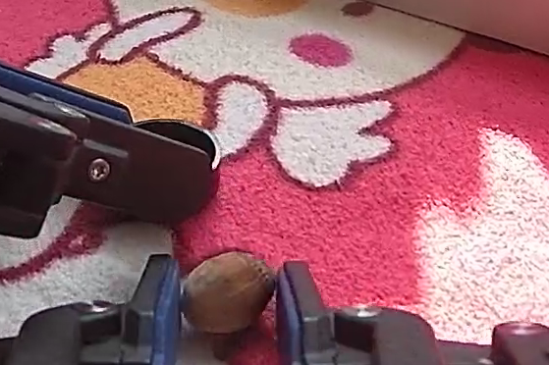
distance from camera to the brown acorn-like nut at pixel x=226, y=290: 6 in
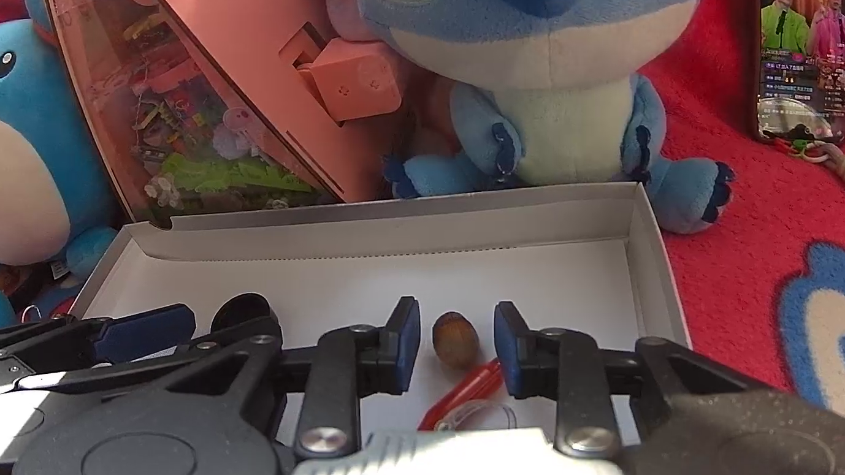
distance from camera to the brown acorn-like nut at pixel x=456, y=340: 6 in
